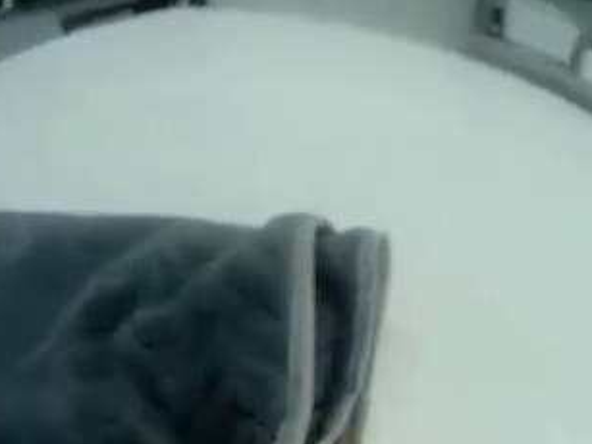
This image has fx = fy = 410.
Which is farther from the spot the photo was taken from, the point at (x=311, y=134) or the point at (x=328, y=170)? Out of the point at (x=311, y=134) and the point at (x=328, y=170), the one further from the camera is the point at (x=311, y=134).
is the point at (x=413, y=107) closer than 200mm to the camera no
Hey, which is nearer the camera, the point at (x=284, y=361) or the point at (x=388, y=425)? Of the two, the point at (x=284, y=361) and the point at (x=388, y=425), the one nearest the camera is the point at (x=284, y=361).
Determine whether the point at (x=180, y=348) or the point at (x=195, y=99) is closer to the camera. Of the point at (x=195, y=99) and the point at (x=180, y=348), the one nearer the lens is the point at (x=180, y=348).
what is distance between the point at (x=413, y=107) and the point at (x=328, y=170) The distance of the point at (x=413, y=107) from the point at (x=328, y=170) is about 206mm.
